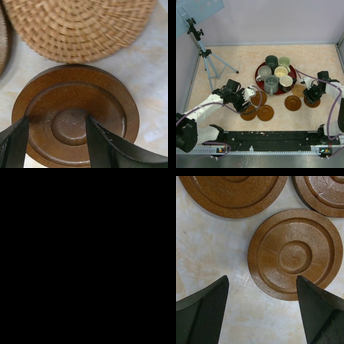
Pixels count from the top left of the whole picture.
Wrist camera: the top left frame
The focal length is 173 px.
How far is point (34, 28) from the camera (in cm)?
12.1
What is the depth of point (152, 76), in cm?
13.4
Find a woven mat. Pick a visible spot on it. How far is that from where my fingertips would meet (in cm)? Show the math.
Where the fingertips would meet: at (56, 120), depth ≈ 14.9 cm
Woven mat: at (79, 28), depth ≈ 11.8 cm
Forward = object depth − fingertip depth = 11.8 − 14.9 = -3.1 cm
Right of the fingertips ≈ 1.7 cm
Down from the fingertips ≈ -6.8 cm
Straight-line distance = √(forward² + right² + down²) = √((-3.1)² + 1.7² + (-6.8)²) = 7.7 cm
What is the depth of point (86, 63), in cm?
13.3
